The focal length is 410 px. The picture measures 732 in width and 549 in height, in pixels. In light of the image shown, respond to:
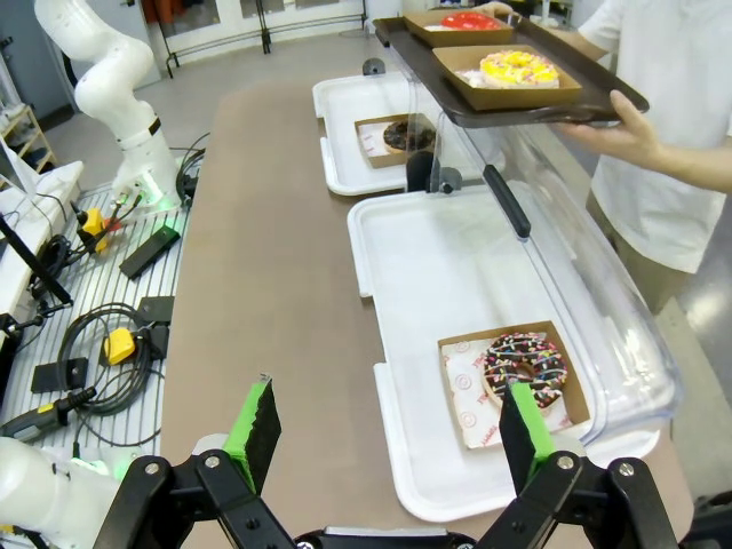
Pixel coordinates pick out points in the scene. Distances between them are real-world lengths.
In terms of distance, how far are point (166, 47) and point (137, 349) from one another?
3987 mm

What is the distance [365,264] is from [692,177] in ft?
1.514

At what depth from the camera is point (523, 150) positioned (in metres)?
0.435

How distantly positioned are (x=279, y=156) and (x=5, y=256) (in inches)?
32.88

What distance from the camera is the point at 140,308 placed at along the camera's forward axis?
73.0 centimetres

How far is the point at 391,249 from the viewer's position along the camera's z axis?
22.91 inches

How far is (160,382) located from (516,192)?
2.029 ft

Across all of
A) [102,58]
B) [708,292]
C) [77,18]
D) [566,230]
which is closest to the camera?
[566,230]

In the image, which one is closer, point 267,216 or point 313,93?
point 267,216

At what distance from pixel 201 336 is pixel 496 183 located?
1.338ft

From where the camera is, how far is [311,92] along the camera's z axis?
37.17 inches

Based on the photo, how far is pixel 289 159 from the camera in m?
0.759

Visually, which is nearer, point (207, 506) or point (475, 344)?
point (207, 506)

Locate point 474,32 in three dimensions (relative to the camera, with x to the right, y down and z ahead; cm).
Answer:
(15.8, -36.9, 52.5)

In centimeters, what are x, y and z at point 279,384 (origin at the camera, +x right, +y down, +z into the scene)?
(-10.2, 11.9, 47.6)

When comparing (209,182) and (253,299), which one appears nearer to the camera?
(253,299)

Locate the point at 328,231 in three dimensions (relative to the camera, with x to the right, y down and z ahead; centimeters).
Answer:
(-5.7, -7.9, 62.7)

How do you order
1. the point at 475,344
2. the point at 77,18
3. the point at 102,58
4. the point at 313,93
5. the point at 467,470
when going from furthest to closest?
the point at 313,93
the point at 102,58
the point at 77,18
the point at 475,344
the point at 467,470

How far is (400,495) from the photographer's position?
366 mm

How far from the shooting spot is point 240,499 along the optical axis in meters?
0.083

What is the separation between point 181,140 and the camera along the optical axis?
2.561m

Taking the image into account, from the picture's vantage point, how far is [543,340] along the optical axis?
44.2 cm

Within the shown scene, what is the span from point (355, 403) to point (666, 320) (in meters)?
1.569
